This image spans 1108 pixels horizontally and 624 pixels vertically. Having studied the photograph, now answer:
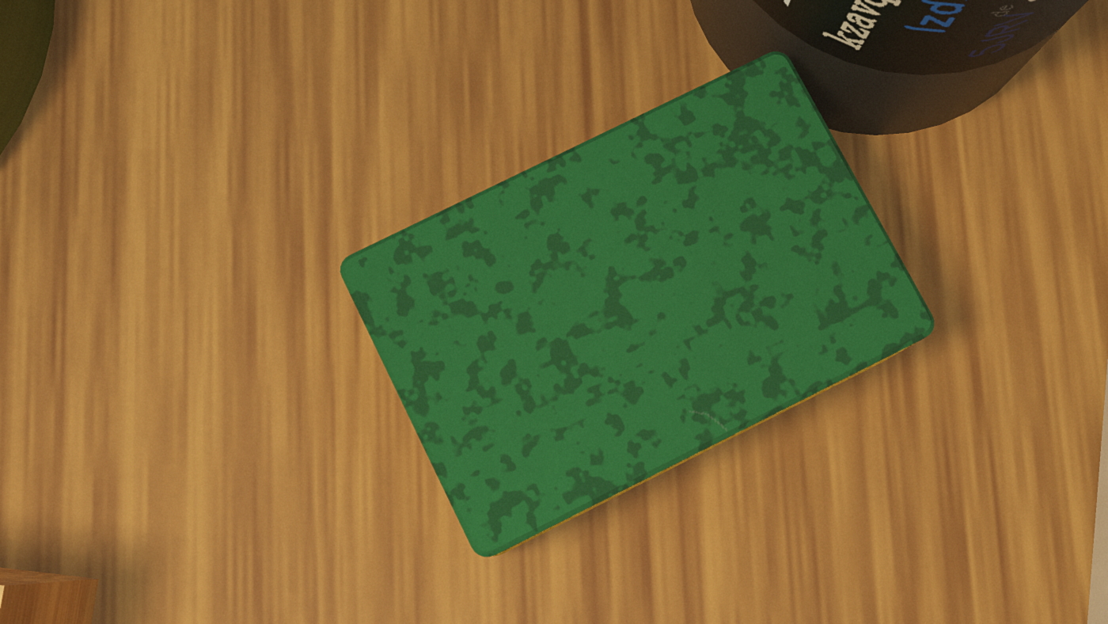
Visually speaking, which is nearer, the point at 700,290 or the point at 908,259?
the point at 700,290

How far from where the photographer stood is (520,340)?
259 mm

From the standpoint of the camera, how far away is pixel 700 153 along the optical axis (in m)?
0.265

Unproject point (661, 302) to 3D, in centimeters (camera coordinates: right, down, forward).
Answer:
(2.1, -0.2, 26.0)

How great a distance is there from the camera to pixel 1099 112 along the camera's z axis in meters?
0.307

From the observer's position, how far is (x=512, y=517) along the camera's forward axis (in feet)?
0.829

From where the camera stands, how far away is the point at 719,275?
0.261 meters

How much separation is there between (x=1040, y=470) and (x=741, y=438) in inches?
2.59

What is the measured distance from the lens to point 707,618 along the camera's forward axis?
0.943 feet

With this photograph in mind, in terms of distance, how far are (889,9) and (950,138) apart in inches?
2.94

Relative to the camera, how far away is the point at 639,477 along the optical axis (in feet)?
0.834

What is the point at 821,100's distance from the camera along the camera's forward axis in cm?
29.1

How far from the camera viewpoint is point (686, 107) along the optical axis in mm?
267

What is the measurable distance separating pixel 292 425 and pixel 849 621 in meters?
0.129

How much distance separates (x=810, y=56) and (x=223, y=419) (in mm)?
149

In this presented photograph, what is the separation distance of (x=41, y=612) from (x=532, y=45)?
16.2 centimetres

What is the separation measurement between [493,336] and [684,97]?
0.062 meters

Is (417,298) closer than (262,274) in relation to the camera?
Yes

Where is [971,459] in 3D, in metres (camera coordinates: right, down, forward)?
(0.092, 0.033, 0.293)

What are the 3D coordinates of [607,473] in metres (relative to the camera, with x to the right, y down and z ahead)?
(0.010, 0.031, 0.254)

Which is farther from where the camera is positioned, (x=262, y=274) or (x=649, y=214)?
(x=262, y=274)
